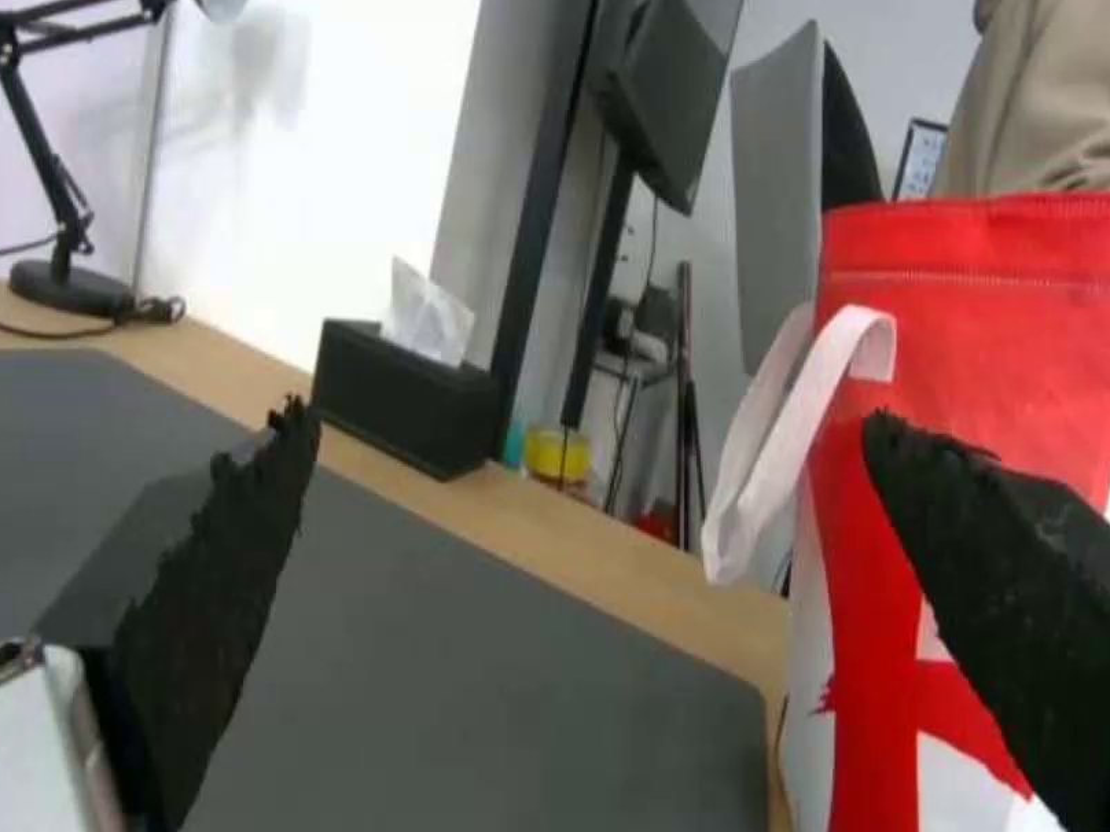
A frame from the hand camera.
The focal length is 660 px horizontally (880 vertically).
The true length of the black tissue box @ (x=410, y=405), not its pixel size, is 234 mm.
